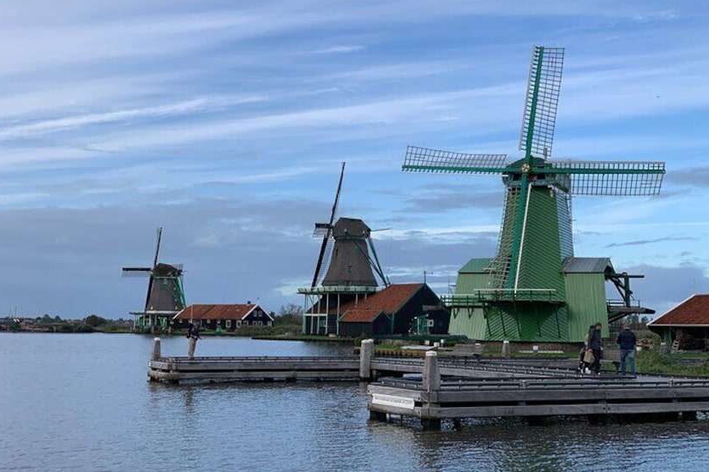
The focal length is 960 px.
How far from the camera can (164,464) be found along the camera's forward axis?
21586 mm

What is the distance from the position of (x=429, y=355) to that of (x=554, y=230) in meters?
34.0

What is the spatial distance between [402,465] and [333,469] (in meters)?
1.57

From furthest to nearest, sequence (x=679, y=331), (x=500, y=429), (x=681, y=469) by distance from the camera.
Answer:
(x=679, y=331)
(x=500, y=429)
(x=681, y=469)

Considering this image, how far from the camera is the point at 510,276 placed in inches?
2238

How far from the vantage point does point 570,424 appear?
27.8m

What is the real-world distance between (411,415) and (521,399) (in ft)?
10.4

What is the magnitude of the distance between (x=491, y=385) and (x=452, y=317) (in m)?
35.7

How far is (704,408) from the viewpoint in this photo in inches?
1136

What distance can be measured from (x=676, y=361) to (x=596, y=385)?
51.4ft

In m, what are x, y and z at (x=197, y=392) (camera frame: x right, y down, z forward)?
(-6.04, 6.04, 36.92)

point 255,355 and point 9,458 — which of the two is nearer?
point 9,458

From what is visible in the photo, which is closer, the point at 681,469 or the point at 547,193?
the point at 681,469

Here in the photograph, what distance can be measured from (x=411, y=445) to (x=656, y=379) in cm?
1063

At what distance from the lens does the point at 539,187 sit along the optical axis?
189 feet

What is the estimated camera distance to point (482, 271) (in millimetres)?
61869

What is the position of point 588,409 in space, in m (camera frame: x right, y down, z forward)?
(6.71, 4.99, 27.45)

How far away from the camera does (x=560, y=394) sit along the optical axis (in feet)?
89.7

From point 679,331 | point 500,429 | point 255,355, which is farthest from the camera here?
point 255,355

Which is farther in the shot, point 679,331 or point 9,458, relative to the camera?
point 679,331

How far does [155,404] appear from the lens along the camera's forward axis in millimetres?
33111

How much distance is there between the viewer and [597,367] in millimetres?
31616

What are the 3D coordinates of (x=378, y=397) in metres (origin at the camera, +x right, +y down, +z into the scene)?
(0.70, 4.68, 27.83)
